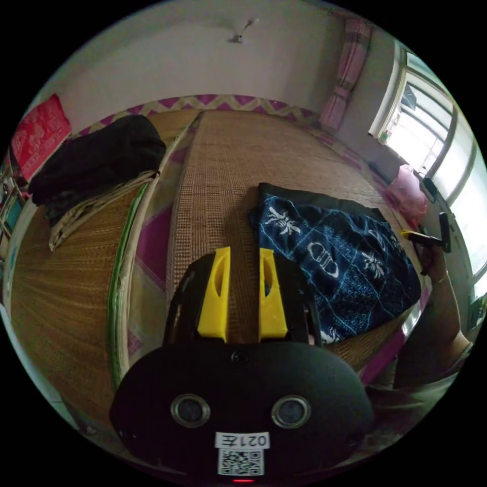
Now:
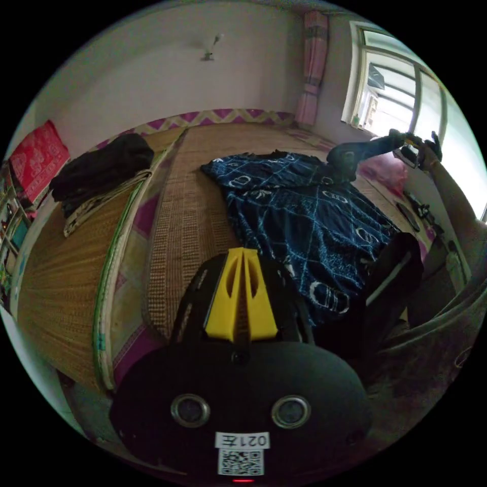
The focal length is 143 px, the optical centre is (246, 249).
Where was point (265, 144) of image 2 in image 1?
[294, 147]
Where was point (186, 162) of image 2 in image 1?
[205, 160]
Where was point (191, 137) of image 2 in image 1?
[208, 123]
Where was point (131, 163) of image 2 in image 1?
[133, 159]
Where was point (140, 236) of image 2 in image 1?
[150, 278]
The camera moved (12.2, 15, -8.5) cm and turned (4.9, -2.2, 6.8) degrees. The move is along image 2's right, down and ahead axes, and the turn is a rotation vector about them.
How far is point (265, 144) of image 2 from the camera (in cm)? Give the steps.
Match in image 1: (294, 147)
Lens distortion: too large to triangulate
Estimated depth ≈ 85.9 cm
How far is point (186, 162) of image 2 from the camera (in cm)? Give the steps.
Match in image 1: (205, 160)
Lens distortion: too large to triangulate
Estimated depth ≈ 60.6 cm
